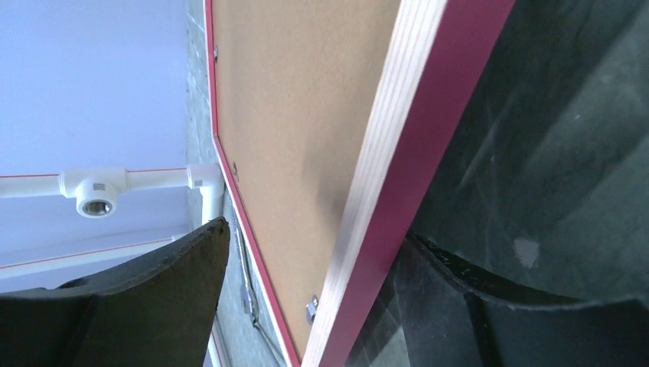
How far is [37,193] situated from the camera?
361mm

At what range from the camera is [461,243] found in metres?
0.141

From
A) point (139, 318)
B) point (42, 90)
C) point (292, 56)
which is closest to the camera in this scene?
point (139, 318)

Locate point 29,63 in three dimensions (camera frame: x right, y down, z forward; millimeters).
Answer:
(-482, -200, 536)

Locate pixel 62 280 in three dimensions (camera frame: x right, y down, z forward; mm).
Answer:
(-583, 211, 729)

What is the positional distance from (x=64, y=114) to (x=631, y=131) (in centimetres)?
78.0

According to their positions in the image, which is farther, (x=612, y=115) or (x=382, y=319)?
(x=382, y=319)

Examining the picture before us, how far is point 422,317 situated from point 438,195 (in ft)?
0.209

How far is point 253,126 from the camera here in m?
0.284

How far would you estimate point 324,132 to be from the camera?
168mm

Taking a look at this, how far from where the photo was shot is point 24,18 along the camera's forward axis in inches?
19.45

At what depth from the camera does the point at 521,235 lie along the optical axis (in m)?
0.118

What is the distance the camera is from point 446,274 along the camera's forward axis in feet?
0.283

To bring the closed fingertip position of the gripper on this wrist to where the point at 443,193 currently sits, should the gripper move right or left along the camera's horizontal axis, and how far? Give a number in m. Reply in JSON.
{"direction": "right", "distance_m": 0.059}

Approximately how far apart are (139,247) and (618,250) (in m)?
0.836

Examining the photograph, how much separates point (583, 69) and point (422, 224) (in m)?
0.087

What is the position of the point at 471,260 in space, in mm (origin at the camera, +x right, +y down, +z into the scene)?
(62, 31, 137)

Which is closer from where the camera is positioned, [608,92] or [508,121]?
[608,92]

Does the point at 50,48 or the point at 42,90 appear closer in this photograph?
the point at 50,48

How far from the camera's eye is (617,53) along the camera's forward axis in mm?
90

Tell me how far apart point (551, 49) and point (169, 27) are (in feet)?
2.104

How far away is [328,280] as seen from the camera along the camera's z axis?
146 millimetres

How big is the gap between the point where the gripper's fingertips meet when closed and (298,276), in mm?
90

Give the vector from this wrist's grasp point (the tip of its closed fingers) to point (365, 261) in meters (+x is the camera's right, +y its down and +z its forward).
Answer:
(0.022, 0.011, -0.025)

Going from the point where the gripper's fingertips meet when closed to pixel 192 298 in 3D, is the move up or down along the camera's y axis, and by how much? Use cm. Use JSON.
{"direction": "down", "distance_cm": 1.9}

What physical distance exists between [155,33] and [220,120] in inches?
11.78

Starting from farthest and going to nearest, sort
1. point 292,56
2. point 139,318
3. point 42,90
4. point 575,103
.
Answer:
point 42,90 > point 292,56 > point 575,103 > point 139,318
